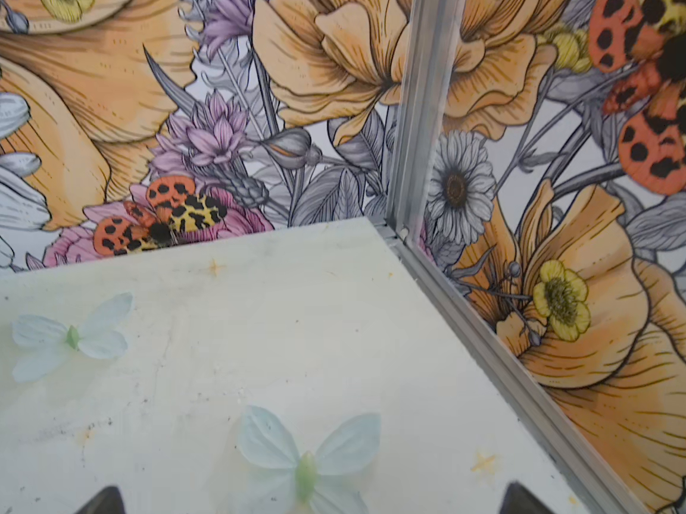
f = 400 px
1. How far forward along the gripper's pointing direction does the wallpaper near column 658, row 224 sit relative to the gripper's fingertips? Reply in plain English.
The gripper's remaining advance to be level with the wallpaper near column 658, row 224 is 18.4 centimetres.
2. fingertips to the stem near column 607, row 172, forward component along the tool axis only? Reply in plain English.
The approach depth from the fingertips to the stem near column 607, row 172 is about 22.4 centimetres.
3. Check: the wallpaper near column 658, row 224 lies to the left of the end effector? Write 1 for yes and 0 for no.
0
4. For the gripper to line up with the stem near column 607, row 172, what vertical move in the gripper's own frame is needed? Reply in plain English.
The up/down move of the end effector in its own frame that lines it up with the stem near column 607, row 172 is 2.2 centimetres up.
